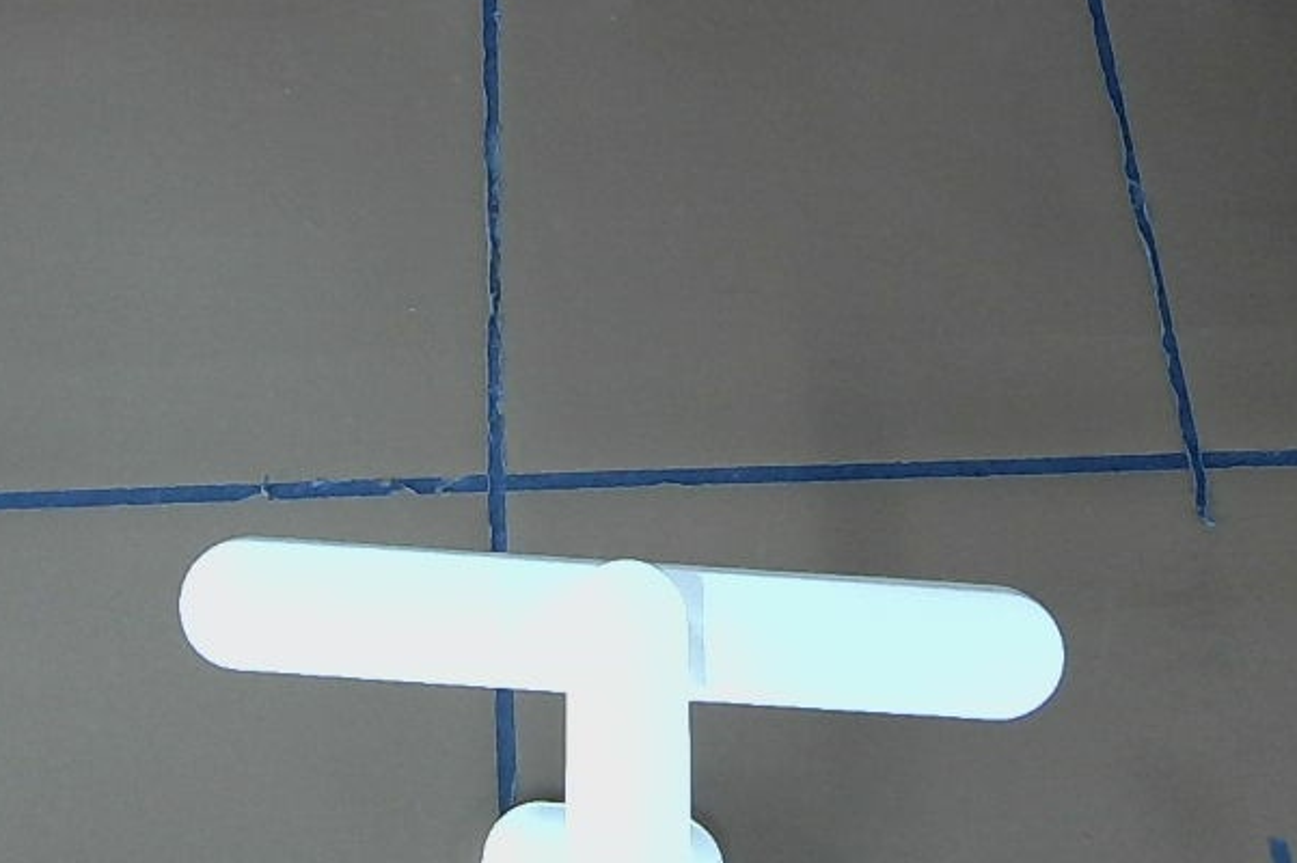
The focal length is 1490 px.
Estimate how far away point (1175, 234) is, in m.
0.921
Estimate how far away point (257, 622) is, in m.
0.462
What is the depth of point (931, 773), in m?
0.782
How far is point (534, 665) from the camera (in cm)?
46.4
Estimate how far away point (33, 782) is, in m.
0.760
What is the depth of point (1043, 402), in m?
0.874
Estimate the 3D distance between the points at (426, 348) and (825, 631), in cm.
44.3
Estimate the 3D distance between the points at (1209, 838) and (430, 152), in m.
0.580
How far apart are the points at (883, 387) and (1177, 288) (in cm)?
19.8
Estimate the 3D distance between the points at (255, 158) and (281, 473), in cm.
20.5
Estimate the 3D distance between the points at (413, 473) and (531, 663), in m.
0.383
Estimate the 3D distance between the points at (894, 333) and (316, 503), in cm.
35.0
